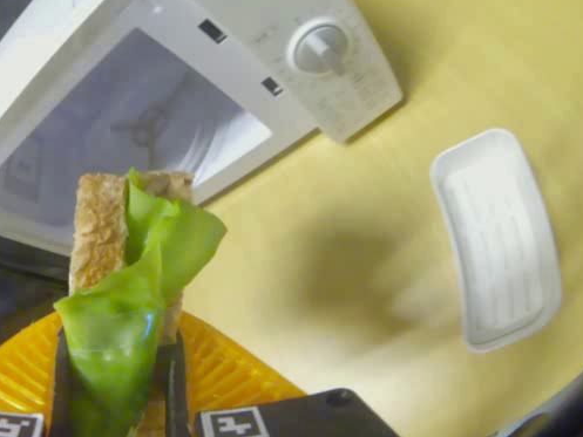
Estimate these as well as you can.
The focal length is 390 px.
Using depth, how far is the spot at (x=266, y=142) from the spot at (x=381, y=313)? I need it in cm. 20.0cm
I'd like the distance from the camera to the spot at (x=147, y=203). I need it in cm. 11.5cm
How far does the camera sit from the spot at (x=81, y=323)? I need it in cm. 9.0cm
Which one is closer up, the spot at (x=381, y=313) or the spot at (x=266, y=142)? The spot at (x=381, y=313)
The spot at (x=9, y=239) or the spot at (x=88, y=202), farther from camera? The spot at (x=9, y=239)
How much distance separates the camera from the spot at (x=124, y=148)? I need it in cm. 42.0cm
